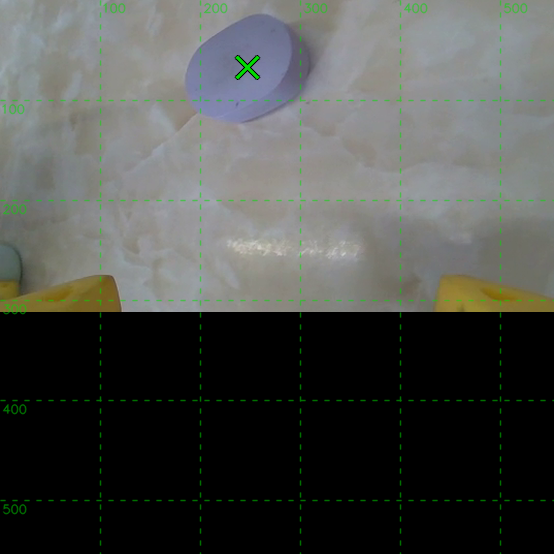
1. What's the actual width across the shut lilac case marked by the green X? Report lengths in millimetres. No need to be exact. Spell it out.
Sixty-one millimetres
